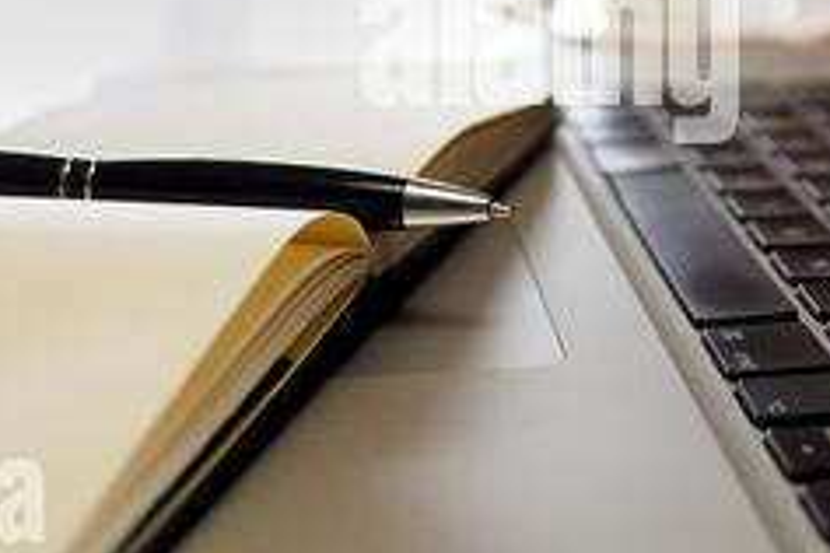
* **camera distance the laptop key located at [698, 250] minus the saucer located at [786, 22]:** -0.203 metres
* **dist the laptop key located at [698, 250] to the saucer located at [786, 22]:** 0.216 metres
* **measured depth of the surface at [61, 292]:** 0.480 metres
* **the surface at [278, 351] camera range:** 0.479 metres
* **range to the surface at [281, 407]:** 0.477 metres
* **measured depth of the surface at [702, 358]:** 0.498 metres
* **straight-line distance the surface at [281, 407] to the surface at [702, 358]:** 0.094 metres
